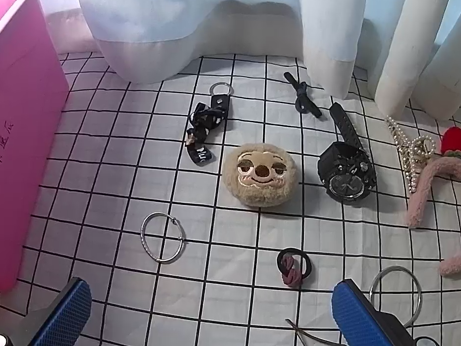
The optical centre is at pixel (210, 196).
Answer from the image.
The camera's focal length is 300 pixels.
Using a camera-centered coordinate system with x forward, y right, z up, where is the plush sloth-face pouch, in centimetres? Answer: (28.9, 4.6, 2.0)
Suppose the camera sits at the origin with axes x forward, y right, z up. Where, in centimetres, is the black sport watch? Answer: (27.9, 13.5, 2.3)
